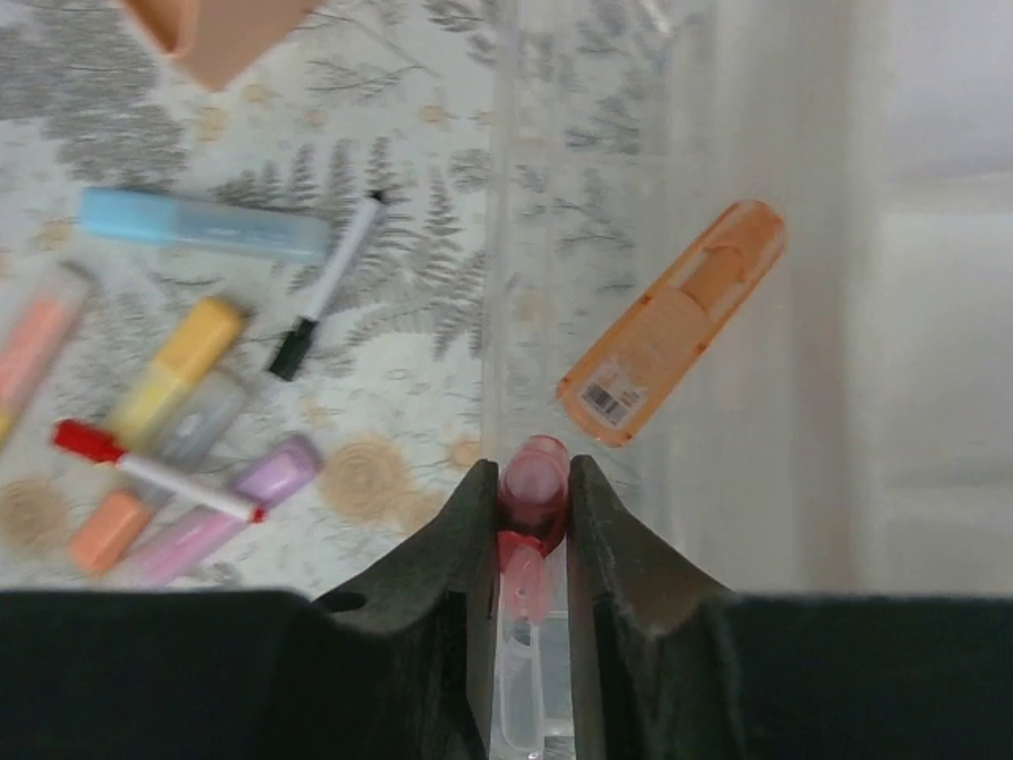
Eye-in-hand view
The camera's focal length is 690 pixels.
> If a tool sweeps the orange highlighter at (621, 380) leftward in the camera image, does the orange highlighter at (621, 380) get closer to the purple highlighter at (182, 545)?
Yes.
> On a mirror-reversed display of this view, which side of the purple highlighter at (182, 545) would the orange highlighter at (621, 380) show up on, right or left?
Left.
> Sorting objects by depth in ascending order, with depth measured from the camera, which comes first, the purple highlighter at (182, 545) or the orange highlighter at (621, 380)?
The orange highlighter.
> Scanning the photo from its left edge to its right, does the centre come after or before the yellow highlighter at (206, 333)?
After.
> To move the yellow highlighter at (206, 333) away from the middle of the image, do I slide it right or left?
Left.
